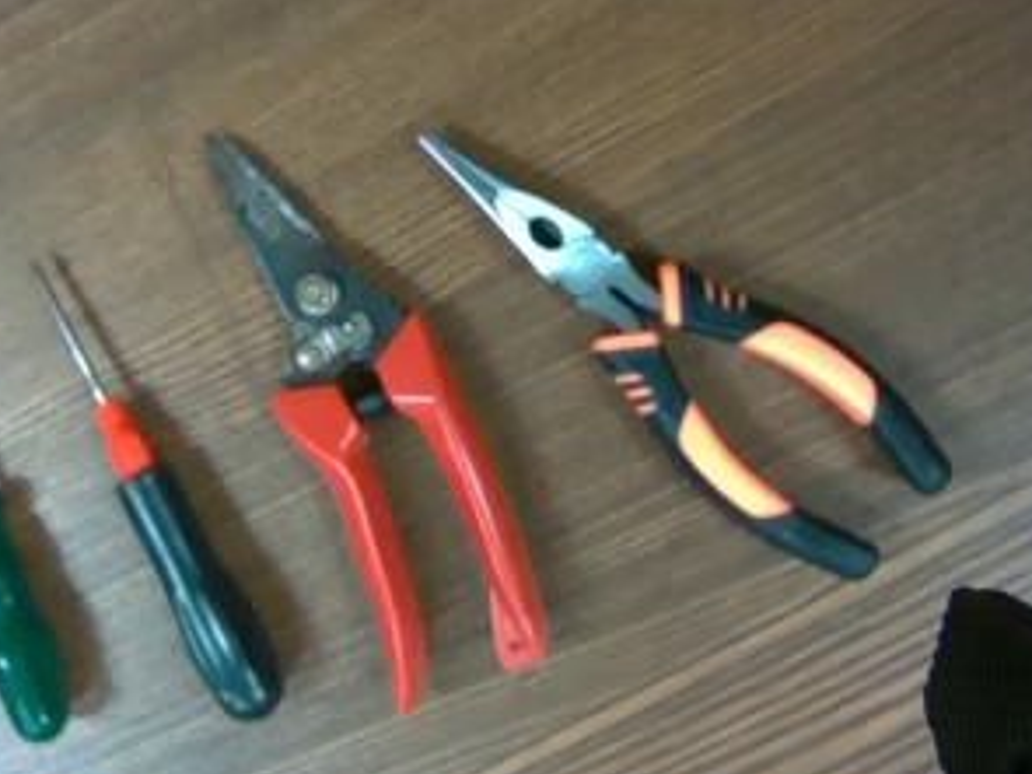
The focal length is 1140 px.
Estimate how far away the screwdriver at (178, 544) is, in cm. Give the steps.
True span: about 14.9 cm
Endpoints: (38, 263), (264, 717)
Span in the image = sqrt((264 - 38)^2 + (717 - 263)^2) = 507 px
Distance from the camera = focal length * true span / span in the image = 1140 * 14.9 / 507 = 33.5 cm
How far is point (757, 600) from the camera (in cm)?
30.8
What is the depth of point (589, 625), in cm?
31.5
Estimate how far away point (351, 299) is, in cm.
32.4
